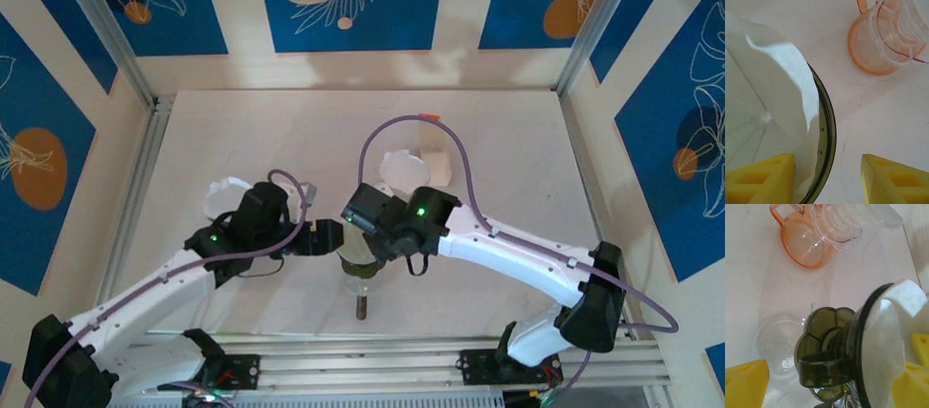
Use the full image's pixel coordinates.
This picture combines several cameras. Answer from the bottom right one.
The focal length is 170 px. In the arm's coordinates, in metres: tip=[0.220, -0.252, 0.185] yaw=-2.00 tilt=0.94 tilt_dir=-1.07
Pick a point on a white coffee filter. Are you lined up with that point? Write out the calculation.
White coffee filter: at (889, 336)
Where the gripper would land, going straight down: (828, 367)
Error right in the picture: about 0.024 m
Error up in the picture: about 0.017 m
Picture right, in the arm's axes = (cos(yaw), sin(yaw)) = (cos(-2.00), sin(-2.00)) = (-0.416, -0.909)
Picture up, in the arm's axes = (-sin(yaw), cos(yaw)) = (0.909, -0.416)
Move = error right * picture right + error up * picture up = 0.024 * (-0.416, -0.909) + 0.017 * (0.909, -0.416) = (0.005, -0.029) m
Goal = tip + move = (0.220, -0.252) + (0.005, -0.029) = (0.225, -0.281) m
Distance to move = sqrt(0.005^2 + (-0.029)^2) = 0.029 m
Lined up (within 0.02 m)? 0.029 >= 0.02, so no
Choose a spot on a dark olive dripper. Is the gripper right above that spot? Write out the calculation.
Dark olive dripper: at (829, 344)
Where the gripper would land, going straight down: (828, 367)
Error right in the picture: about 0.040 m
Error up in the picture: about 0.014 m
Picture right, in the arm's axes = (cos(yaw), sin(yaw)) = (cos(-2.00), sin(-2.00)) = (-0.416, -0.909)
Picture up, in the arm's axes = (-sin(yaw), cos(yaw)) = (0.909, -0.416)
Move = error right * picture right + error up * picture up = 0.040 * (-0.416, -0.909) + 0.014 * (0.909, -0.416) = (-0.004, -0.042) m
Goal = tip + move = (0.220, -0.252) + (-0.004, -0.042) = (0.216, -0.294) m
Distance to move = sqrt((-0.004)^2 + (-0.042)^2) = 0.042 m
Lined up (within 0.02 m)? 0.042 >= 0.02, so no
